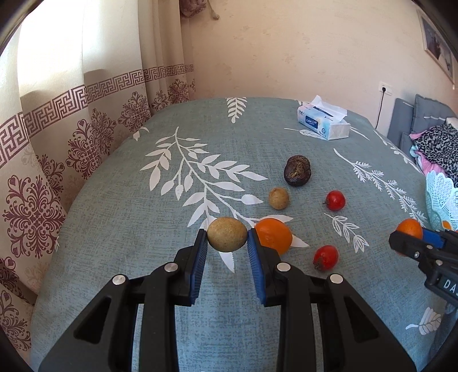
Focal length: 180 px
Query: Compared to 2 in, is the small tan round fruit near column 227, row 234 wider? (Y/N)
Result: N
Query: In this picture, how far from the camera is the teal tablecloth near column 143, row 229? A rough figure will do. Use a full sentence.
Result: Along the camera's viewing axis, the teal tablecloth near column 143, row 229 is 8 in out.
Query: Find the depth of the small tan round fruit near column 227, row 234. A rough figure will do. Use a full sentence.
Result: The image puts the small tan round fruit near column 227, row 234 at a depth of 4 in.
